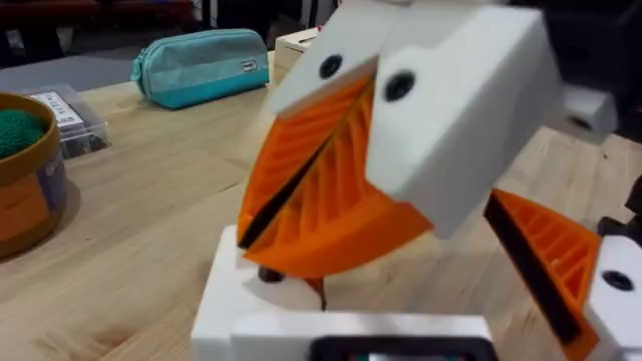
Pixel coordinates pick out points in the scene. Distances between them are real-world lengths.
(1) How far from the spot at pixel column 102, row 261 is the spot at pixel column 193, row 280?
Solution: 83 millimeters
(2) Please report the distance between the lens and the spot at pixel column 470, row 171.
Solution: 118 millimeters
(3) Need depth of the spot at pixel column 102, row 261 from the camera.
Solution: 327 millimeters
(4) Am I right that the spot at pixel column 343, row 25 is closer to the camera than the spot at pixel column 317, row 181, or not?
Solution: nope
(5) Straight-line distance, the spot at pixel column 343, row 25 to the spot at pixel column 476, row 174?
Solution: 91 millimeters
